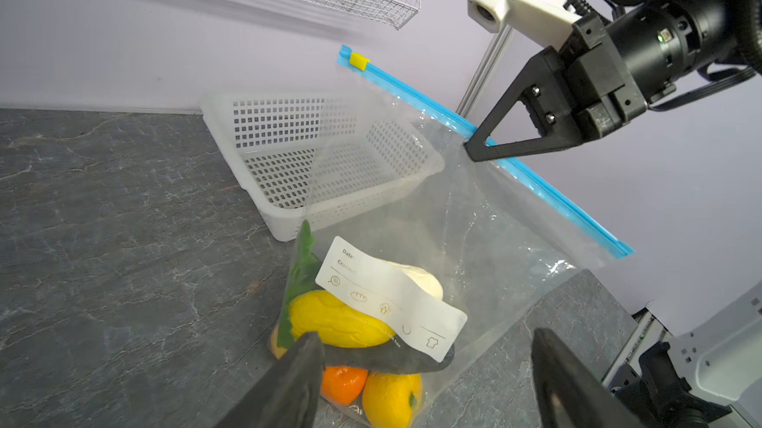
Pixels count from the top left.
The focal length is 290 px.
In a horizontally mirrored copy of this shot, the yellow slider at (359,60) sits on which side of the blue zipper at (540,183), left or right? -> right
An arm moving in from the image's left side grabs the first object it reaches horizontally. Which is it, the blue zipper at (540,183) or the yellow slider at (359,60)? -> the yellow slider
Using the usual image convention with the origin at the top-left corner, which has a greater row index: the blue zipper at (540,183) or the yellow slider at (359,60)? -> the blue zipper
